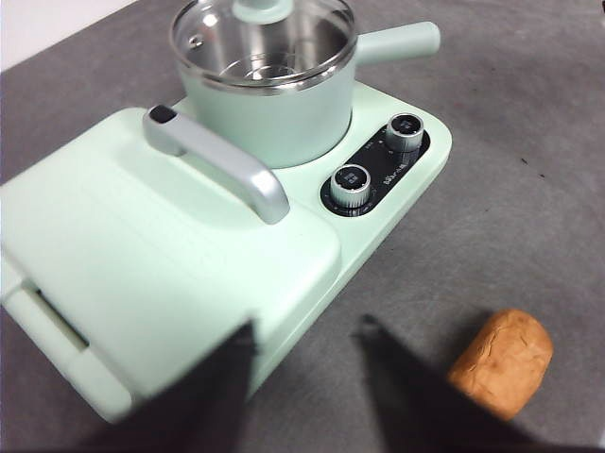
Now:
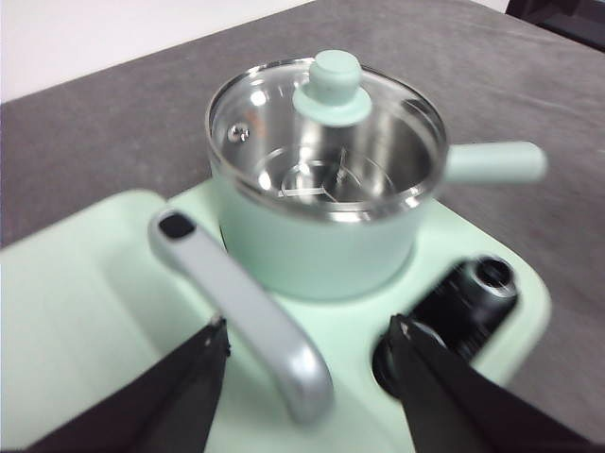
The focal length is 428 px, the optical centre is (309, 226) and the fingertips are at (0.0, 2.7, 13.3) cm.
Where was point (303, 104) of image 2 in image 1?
[241, 12]
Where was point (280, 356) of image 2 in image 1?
[245, 175]
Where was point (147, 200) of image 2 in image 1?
[138, 110]
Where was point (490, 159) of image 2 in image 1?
[397, 39]
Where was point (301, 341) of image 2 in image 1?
[260, 166]
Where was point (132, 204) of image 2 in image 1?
[127, 115]
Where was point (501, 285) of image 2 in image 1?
[413, 132]
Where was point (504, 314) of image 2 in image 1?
[418, 154]
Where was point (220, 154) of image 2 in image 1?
[186, 59]
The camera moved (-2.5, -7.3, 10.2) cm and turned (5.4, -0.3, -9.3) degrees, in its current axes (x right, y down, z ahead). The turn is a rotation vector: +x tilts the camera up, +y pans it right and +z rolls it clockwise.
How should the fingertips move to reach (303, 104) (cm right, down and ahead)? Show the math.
Same point in image 1: (241, 12)
Lens distortion: small
Without the rotation = (241, 12) rotated by (-5.4, 0.3, 9.3) degrees = (277, 53)
Shift in y = 53 - 104 = -51 px
Pixels from centre = 53 - 226 = -173 px
Depth = (focal length * move down - pixels from centre * move ahead) / shift = (428 * (-7.3) - (-173) * 10.2) / (-51) = (-3124.4 - (-1764.6)) / (-51) = -1359.8 / (-51) = 26.7 cm
Right of the camera = (x - centre x) * depth / focal length = (303 - 309) * 26.7 / 428 = -0.4 cm
Down from the camera = (y - centre y) * depth / focal length = (104 - 226) * 26.7 / 428 = -7.6 cm
Offset = (right, down, depth) - fingertips = (-0.4, -7.6, 26.7) - (0.0, 2.7, 13.3) = (-0.4, -10.3, 13.4) cm
Is that point where the fingertips would close? no
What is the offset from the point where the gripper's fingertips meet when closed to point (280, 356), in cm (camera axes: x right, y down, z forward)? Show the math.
Same point in image 1: (245, 175)
Lens distortion: small
Without the rotation = (245, 175) rotated by (-5.4, 0.3, 9.3) degrees = (254, 206)
Shift in y = 206 - 356 = -150 px
Pixels from centre = 206 - 226 = -20 px
Depth = (focal length * move down - pixels from centre * move ahead) / shift = (428 * (-7.3) - (-20) * 10.2) / (-150) = (-3124.4 - (-204)) / (-150) = -2920.4 / (-150) = 19.5 cm
Right of the camera = (x - centre x) * depth / focal length = (280 - 309) * 19.5 / 428 = -1.3 cm
Down from the camera = (y - centre y) * depth / focal length = (356 - 226) * 19.5 / 428 = 5.9 cm
Offset = (right, down, depth) - fingertips = (-1.3, 5.9, 19.5) - (0.0, 2.7, 13.3) = (-1.3, 3.2, 6.2) cm
Is that point where the fingertips would close? no
